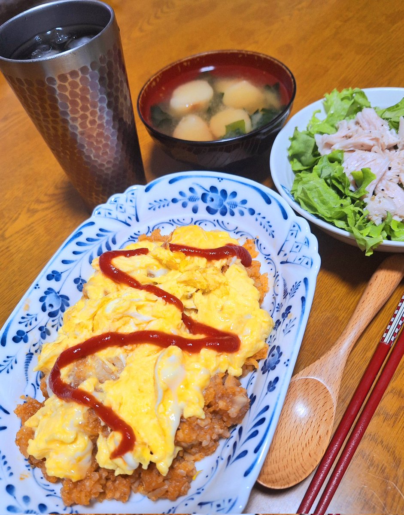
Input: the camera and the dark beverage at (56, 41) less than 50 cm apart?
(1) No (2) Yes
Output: 2
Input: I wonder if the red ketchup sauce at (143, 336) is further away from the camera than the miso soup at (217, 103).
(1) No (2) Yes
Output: 1
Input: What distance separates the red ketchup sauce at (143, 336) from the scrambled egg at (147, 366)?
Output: 1.8 cm.
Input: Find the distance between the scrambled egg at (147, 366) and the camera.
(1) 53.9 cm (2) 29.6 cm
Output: 2
